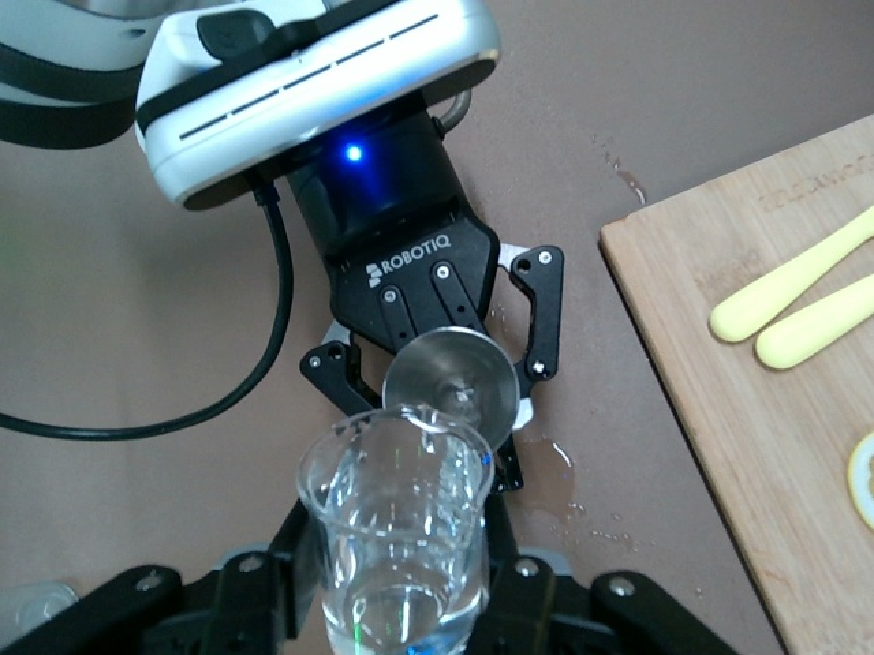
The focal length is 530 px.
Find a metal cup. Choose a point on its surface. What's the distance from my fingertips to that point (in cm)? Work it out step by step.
Where the fingertips would meet: at (405, 522), depth ≈ 16.4 cm
Metal cup: at (458, 389), depth ≈ 16.6 cm
Ahead = object depth - fingertip depth = 16.6 - 16.4 = 0.2 cm
Right of the fingertips ≈ 1.6 cm
Down from the fingertips ≈ -4.1 cm
Distance = √(ahead² + right² + down²) = √(0.2² + 1.6² + (-4.1)²) = 4.4 cm
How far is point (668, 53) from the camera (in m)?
0.347
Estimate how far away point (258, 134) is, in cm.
13.7
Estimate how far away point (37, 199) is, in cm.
47.5
